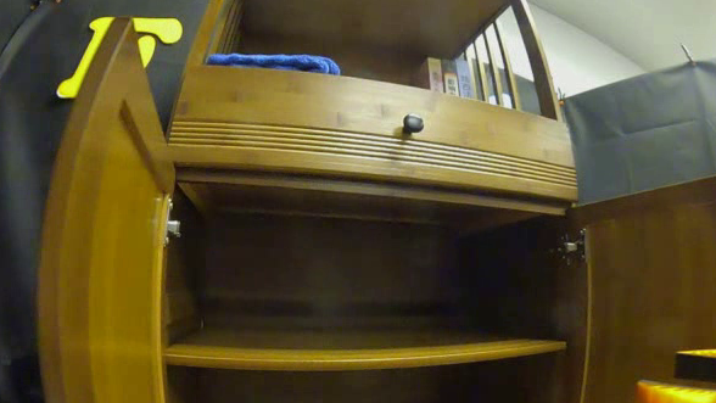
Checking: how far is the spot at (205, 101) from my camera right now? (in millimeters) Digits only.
427
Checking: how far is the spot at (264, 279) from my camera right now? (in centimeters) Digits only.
72.2
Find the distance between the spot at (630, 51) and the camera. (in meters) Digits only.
2.150
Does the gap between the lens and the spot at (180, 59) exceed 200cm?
no
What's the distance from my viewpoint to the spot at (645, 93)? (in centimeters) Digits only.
110.0
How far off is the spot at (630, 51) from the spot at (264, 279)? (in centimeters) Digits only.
297.9
